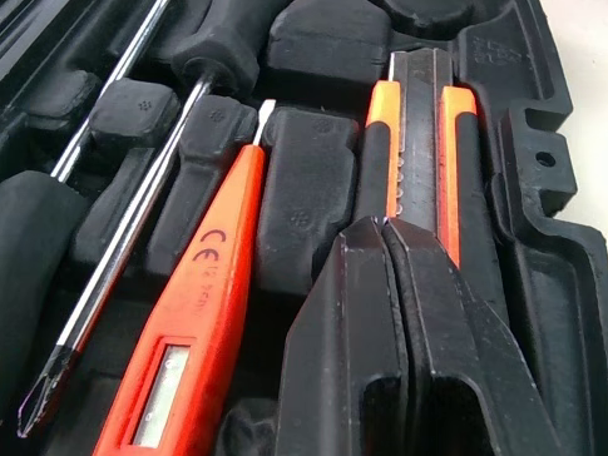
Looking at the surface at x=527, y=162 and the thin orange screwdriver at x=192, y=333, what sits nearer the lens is the thin orange screwdriver at x=192, y=333.
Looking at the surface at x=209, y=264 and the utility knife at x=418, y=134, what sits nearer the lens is the surface at x=209, y=264.
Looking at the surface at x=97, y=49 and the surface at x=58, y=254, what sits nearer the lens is the surface at x=58, y=254.
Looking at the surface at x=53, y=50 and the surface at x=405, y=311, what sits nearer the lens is the surface at x=405, y=311.
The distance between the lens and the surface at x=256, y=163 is 5 inches.
